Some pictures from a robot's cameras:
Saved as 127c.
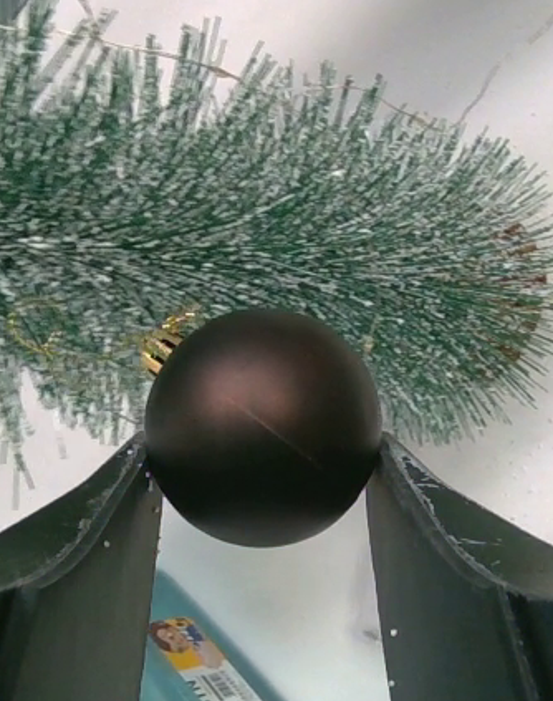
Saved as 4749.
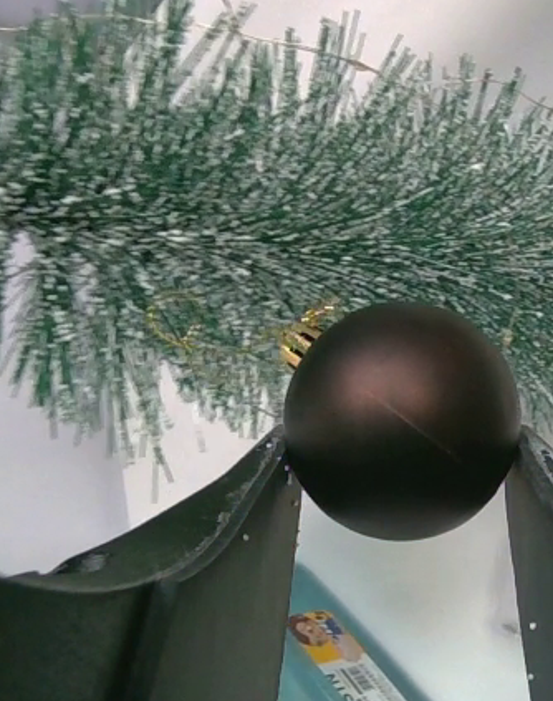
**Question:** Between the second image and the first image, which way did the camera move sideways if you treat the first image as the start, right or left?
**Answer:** left

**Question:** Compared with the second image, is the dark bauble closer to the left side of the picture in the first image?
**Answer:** yes

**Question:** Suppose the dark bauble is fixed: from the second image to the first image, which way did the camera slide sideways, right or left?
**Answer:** right

